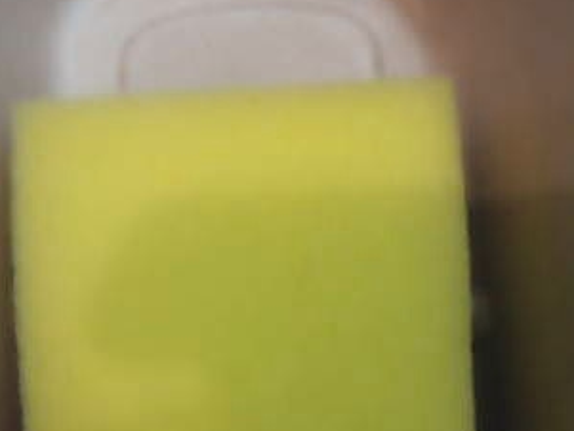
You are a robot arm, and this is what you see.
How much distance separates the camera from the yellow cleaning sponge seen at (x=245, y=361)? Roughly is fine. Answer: That's 0.12 m.
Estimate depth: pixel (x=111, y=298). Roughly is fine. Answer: 0.12 m, roughly.
